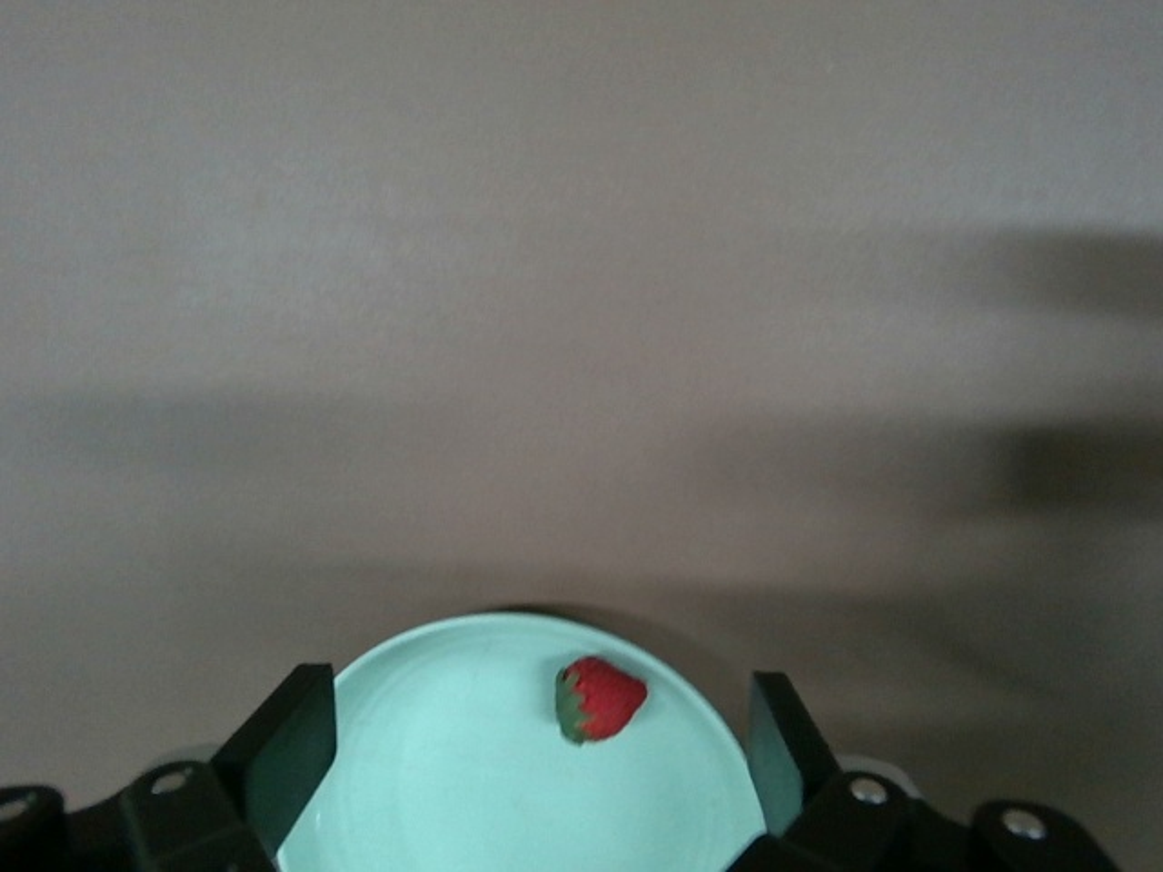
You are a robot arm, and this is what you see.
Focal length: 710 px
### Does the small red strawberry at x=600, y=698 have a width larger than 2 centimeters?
Yes

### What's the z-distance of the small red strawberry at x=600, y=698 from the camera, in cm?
26.3 centimeters

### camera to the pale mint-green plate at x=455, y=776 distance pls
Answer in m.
0.302 meters

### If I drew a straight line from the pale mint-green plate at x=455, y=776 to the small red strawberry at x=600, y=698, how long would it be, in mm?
87 millimeters

